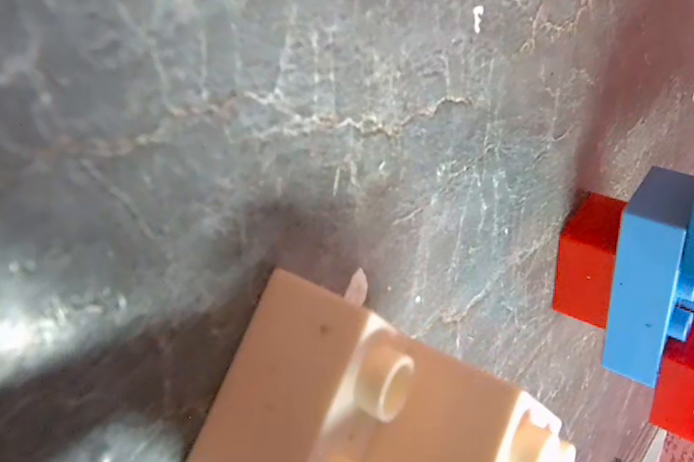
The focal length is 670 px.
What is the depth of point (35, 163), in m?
0.07
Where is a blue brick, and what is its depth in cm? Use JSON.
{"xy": [655, 295], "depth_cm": 21.4}
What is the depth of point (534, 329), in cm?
23.4
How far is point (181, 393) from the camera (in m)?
0.10
